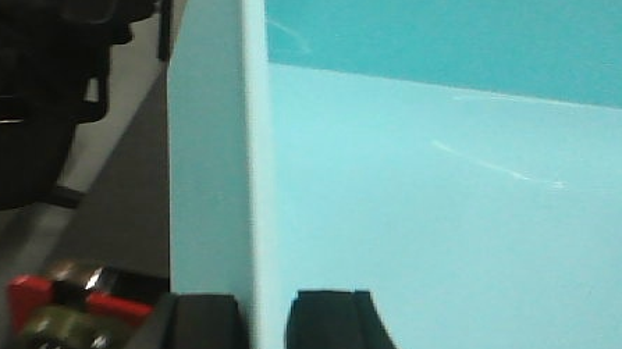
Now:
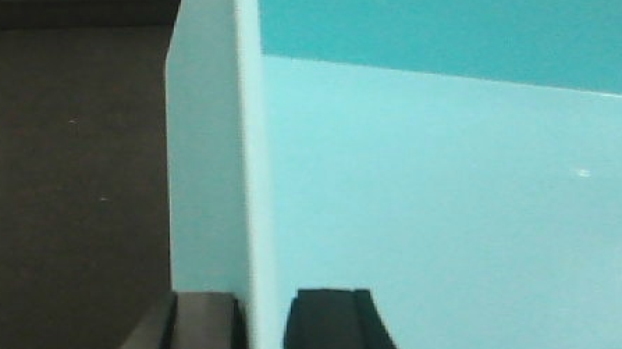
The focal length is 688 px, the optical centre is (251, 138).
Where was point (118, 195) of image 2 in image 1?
[119, 191]
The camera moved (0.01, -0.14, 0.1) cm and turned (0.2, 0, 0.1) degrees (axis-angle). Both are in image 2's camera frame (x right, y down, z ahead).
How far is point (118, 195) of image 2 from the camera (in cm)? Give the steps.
Same point in image 1: (119, 191)
Lens distortion: small
With the camera's turn undone = (119, 191) rotated by (-0.2, 0, -0.1) degrees = (119, 194)
Shift in x = 119 − 118 = 1 px, too small to triangulate
Estimated depth ≈ 68.2 cm
